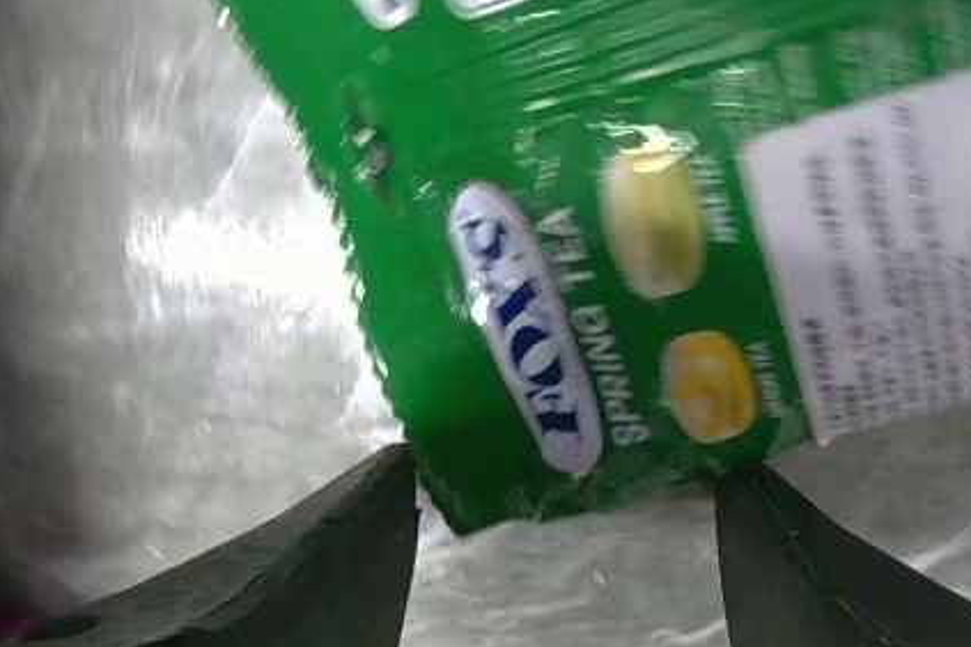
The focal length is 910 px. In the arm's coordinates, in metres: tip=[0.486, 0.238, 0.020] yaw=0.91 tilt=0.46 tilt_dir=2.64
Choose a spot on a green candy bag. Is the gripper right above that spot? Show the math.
Green candy bag: at (740, 134)
Spot straight below the gripper: (564, 470)
Error right in the picture ≈ 0.024 m
Error up in the picture ≈ 0.059 m
Picture right, in the arm's axes = (cos(yaw), sin(yaw)) = (cos(0.91), sin(0.91)) = (0.614, 0.790)
Picture up, in the arm's axes = (-sin(yaw), cos(yaw)) = (-0.790, 0.614)
Move = error right × picture right + error up × picture up = 0.024 × (0.614, 0.790) + 0.059 × (-0.790, 0.614) = (-0.032, 0.055) m
Target = tip + move = (0.486, 0.238) + (-0.032, 0.055) = (0.454, 0.293) m
Distance to move = √((-0.032)² + 0.055²) = 0.064 m
Lined up (within 0.02 m)? 0.064 ≥ 0.02, so no
